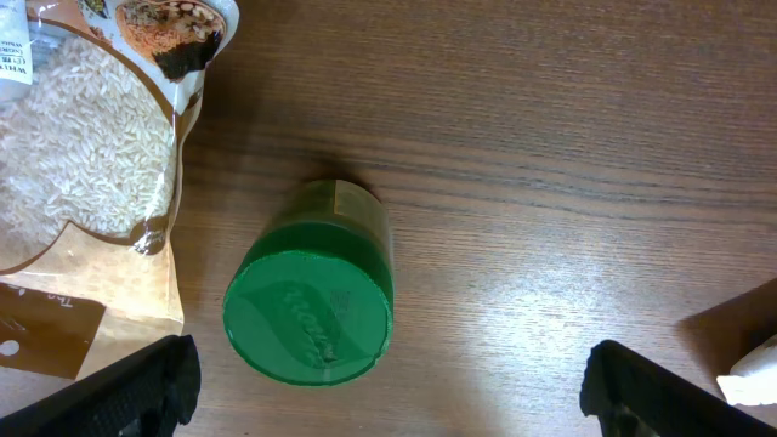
If a pan meant to centre the bag at (106, 58) went the right way but far too far, which edge of the view would the bag at (106, 58) drift toward, right or left?
A: left B: right
B
Suppose a sheet of paper hides the photo's right half. Would most of the bag at (106, 58) be hidden?
A: yes B: no
B
